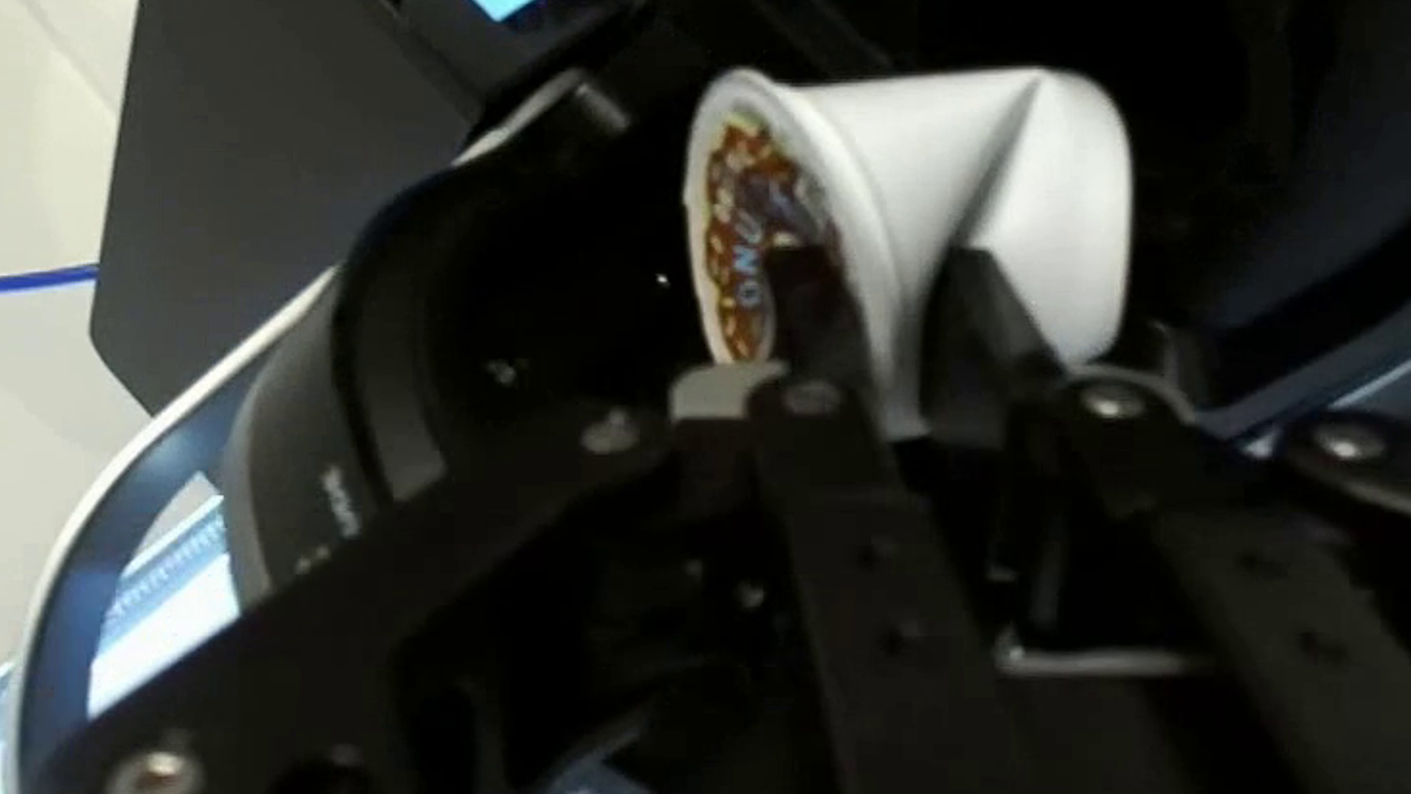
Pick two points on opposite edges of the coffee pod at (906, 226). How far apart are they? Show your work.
Actual size ≈ 4.3 cm
Opposite edges: (906, 80), (908, 437)
Size in pixels = √((908 − 906)² + (437 − 80)²) = 357 px
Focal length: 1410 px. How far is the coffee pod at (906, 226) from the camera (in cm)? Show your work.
Depth = focal length × actual size ÷ size in pixels = 1410 × 4.3 ÷ 357 = 17.0 cm
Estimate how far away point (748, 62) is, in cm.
23.8
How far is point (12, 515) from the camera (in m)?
0.779
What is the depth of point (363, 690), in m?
0.090
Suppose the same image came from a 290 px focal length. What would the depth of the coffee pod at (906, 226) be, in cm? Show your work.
Depth = focal length × actual size ÷ size in pixels = 290 × 4.3 ÷ 357 = 3.5 cm
